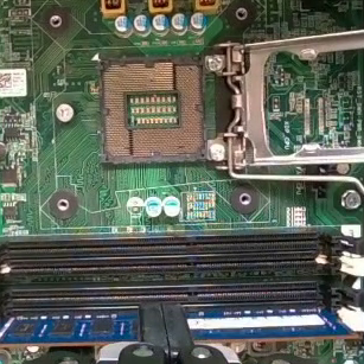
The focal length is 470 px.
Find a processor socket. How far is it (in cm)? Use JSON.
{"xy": [152, 110], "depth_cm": 19.0}
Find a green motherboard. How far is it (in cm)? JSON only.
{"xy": [45, 158], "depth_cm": 19.4}
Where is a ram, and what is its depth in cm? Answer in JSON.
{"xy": [63, 327], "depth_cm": 18.1}
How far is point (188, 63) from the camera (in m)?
0.19
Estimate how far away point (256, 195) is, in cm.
19.2
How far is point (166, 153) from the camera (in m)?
0.19
